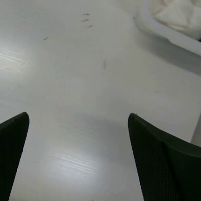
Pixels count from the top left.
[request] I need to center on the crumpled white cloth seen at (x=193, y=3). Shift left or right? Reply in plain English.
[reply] To grasp the crumpled white cloth seen at (x=193, y=3), the jaws have to slide right.
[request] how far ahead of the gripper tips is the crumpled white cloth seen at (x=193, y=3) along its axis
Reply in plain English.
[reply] The approach-axis offset between the TCP and the crumpled white cloth seen at (x=193, y=3) is 198 millimetres.
